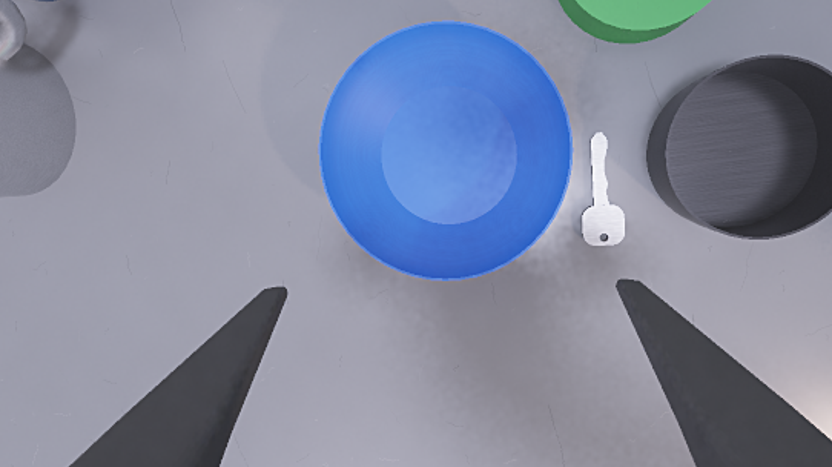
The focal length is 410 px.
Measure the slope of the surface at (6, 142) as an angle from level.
90°
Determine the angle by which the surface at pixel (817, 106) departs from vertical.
3°
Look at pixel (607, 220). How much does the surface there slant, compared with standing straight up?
90°
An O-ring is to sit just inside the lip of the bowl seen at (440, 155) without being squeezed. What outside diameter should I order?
11cm
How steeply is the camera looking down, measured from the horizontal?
74°
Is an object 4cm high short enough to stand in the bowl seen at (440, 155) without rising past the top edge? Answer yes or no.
no
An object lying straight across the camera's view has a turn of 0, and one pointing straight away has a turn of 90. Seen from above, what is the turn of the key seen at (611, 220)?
84°
